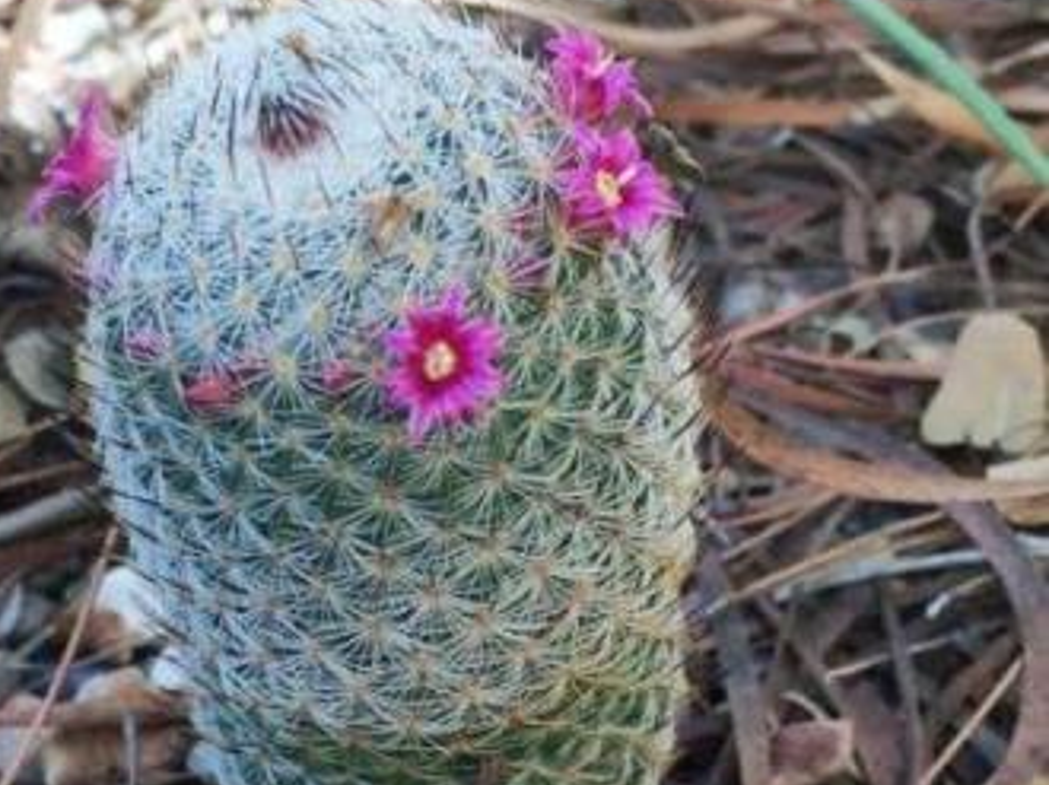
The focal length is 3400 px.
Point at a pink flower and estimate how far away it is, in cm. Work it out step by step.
Pixel: (443, 363)
Edges: (421, 440), (462, 290)
Span in pixels = sqrt((462 - 421)^2 + (440 - 290)^2) = 156 px
Physical span ≈ 1.7 cm
Depth = focal length * physical span / span in pixels = 3400 * 1.7 / 156 = 37.1 cm
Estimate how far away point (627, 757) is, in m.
0.416
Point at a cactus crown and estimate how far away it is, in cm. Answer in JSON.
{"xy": [405, 465], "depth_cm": 37.1}
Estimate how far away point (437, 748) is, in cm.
39.5
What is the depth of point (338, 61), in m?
0.378
